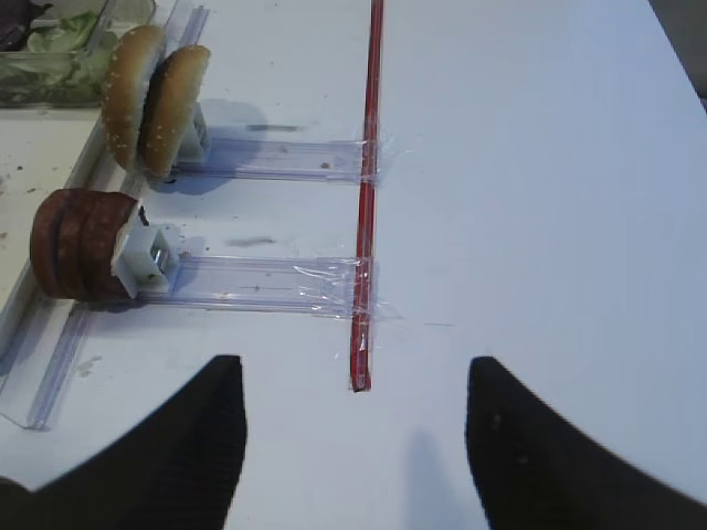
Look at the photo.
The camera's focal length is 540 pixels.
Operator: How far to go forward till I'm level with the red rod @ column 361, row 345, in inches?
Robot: around 6.8 inches
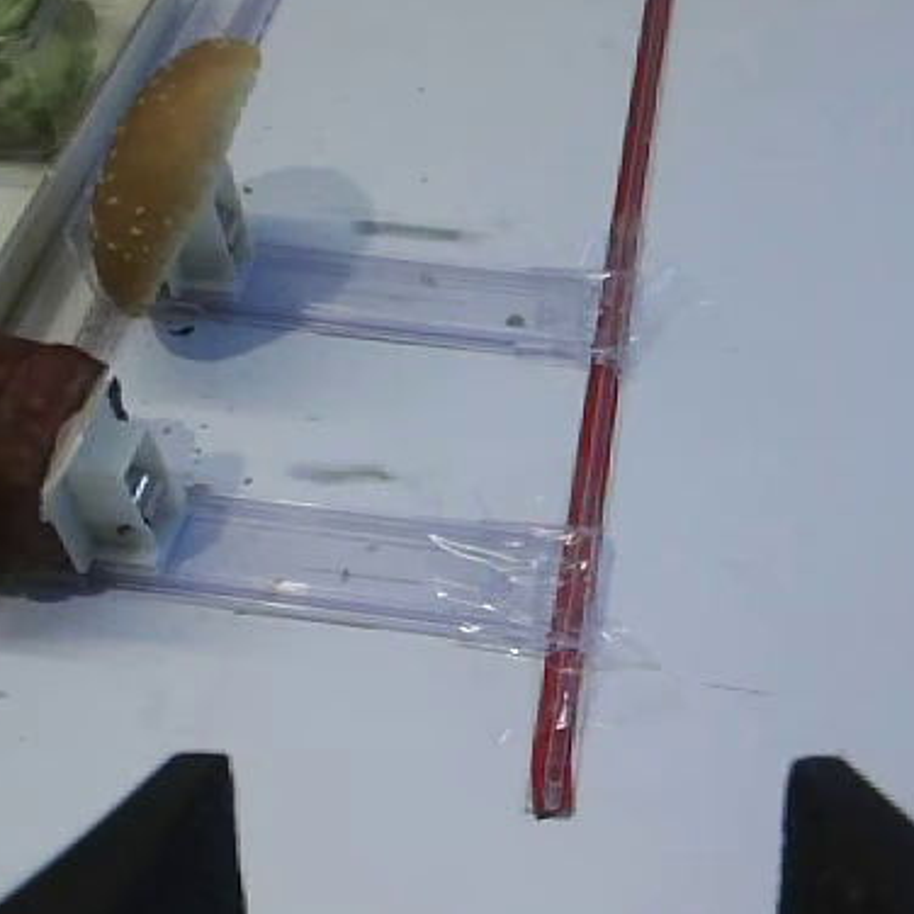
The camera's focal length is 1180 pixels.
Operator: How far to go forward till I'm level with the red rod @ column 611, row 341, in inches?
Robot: around 11.4 inches
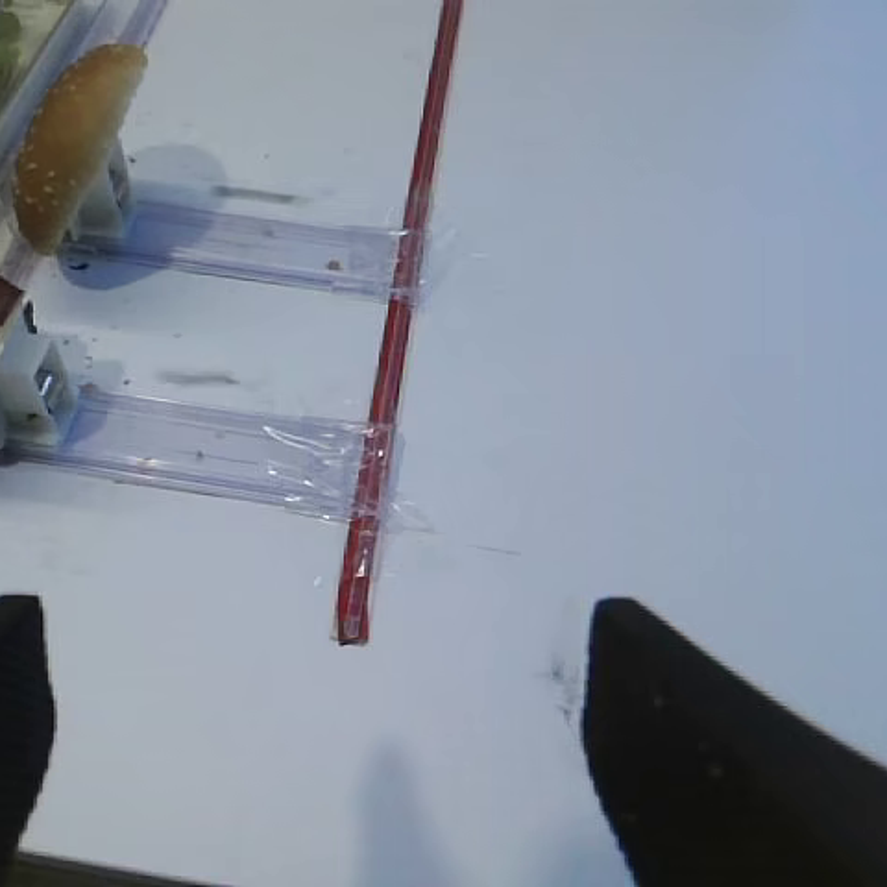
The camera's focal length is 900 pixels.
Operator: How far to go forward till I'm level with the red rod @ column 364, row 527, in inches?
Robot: around 7.4 inches
